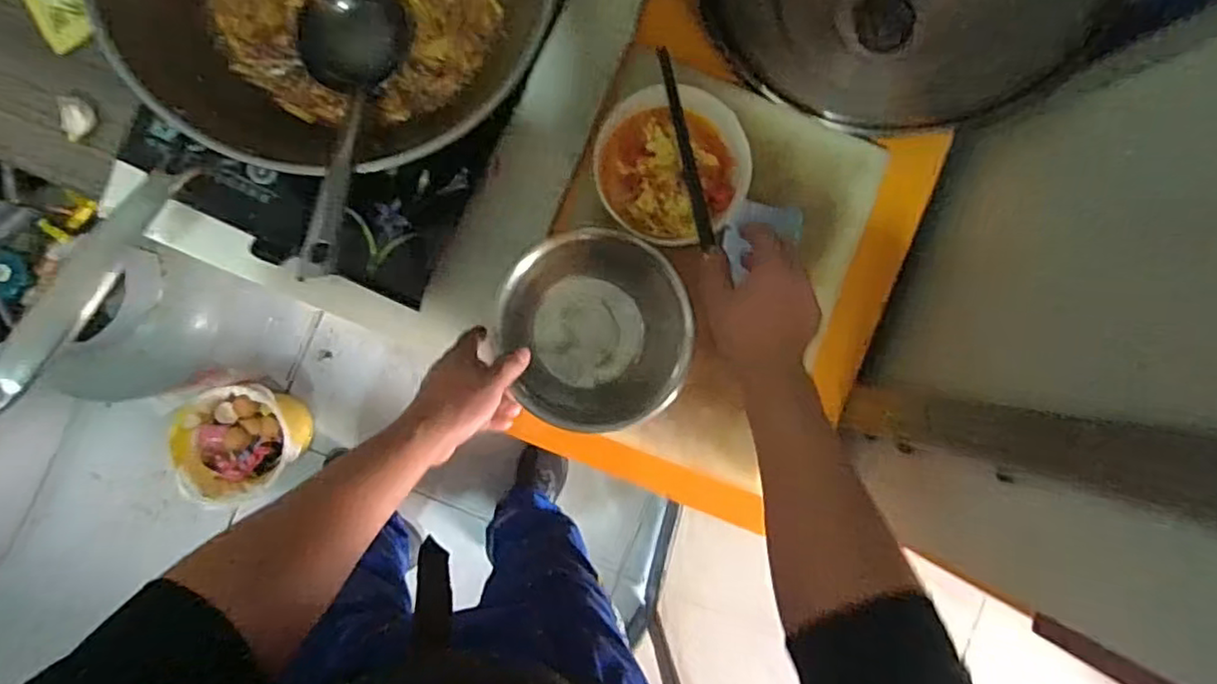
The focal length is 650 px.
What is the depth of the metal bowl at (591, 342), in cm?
64.4
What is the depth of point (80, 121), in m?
0.618
